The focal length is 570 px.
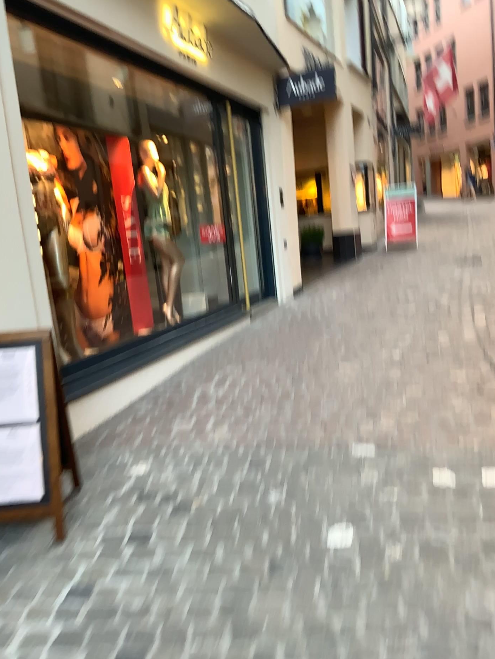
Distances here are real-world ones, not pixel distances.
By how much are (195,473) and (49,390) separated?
88cm

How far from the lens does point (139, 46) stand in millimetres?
4109

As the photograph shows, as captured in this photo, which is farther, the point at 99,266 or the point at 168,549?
the point at 99,266

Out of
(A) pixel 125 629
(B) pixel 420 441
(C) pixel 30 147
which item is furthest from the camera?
(C) pixel 30 147

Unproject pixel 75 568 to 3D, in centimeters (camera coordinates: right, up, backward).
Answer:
(-63, -88, -210)

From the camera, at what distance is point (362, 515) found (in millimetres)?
2331

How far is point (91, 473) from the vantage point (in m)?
2.87

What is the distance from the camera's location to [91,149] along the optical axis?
4.92 meters

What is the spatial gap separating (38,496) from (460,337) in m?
3.78

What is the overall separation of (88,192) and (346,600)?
3991mm

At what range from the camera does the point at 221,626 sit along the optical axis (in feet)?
5.75

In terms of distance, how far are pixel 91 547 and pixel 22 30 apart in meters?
2.93

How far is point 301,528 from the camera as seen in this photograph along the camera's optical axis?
2257 mm

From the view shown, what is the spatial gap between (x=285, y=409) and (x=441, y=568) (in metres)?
1.70

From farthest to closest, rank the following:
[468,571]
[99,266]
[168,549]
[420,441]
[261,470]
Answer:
[99,266]
[420,441]
[261,470]
[168,549]
[468,571]

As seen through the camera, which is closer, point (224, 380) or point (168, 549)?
point (168, 549)

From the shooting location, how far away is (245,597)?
6.16 feet

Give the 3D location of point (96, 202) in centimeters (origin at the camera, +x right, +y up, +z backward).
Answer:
(-131, 111, -492)

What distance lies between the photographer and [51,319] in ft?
13.4

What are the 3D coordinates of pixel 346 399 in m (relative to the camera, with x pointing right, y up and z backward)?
(0.64, -0.45, -3.70)

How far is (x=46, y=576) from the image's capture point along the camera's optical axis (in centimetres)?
206

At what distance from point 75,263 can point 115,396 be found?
1.32 meters

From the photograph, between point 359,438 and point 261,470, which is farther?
point 359,438
